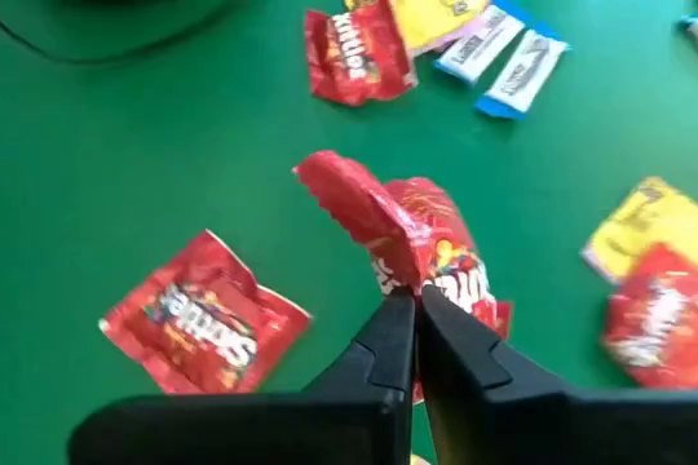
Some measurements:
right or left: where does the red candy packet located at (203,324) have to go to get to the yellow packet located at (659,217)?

Right.

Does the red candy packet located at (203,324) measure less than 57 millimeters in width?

No.

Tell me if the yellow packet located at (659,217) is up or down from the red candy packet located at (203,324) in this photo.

Up.

